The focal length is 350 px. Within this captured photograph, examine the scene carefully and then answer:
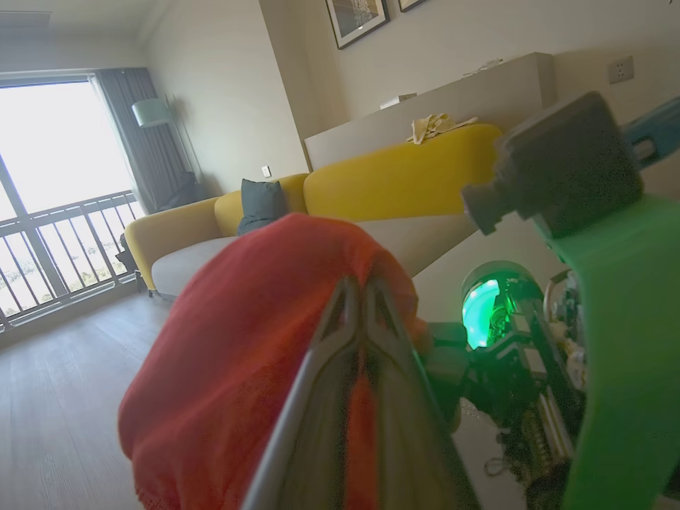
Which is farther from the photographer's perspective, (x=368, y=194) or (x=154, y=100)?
(x=154, y=100)

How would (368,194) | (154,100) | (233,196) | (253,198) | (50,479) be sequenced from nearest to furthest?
1. (50,479)
2. (368,194)
3. (253,198)
4. (233,196)
5. (154,100)

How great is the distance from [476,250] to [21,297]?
134.99 inches

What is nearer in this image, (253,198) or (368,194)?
(368,194)

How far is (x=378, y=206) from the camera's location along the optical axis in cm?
160.0

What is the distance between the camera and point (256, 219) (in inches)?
82.13

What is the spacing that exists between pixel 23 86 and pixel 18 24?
1.557 ft

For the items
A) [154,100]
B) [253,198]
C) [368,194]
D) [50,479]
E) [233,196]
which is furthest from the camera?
[154,100]

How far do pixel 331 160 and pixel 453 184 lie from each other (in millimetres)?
964

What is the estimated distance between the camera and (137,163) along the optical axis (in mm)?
3188

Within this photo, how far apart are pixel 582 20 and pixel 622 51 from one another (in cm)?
20.6

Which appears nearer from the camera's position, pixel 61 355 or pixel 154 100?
pixel 61 355

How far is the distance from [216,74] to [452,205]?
224.2 centimetres

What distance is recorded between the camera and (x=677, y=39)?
3.529 feet

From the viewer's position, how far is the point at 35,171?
9.422 ft

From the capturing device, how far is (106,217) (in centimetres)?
317.5

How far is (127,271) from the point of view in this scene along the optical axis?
3.067 m

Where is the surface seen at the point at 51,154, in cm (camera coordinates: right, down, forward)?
(-235.7, -82.7, 293.6)

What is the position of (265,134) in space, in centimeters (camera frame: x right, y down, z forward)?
(-52.5, -85.6, 250.5)

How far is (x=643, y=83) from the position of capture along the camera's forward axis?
1.193m

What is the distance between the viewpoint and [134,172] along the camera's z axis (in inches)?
125.22

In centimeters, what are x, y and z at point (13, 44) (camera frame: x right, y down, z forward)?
(-243.8, -157.1, 259.2)

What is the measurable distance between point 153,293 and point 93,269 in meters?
0.925
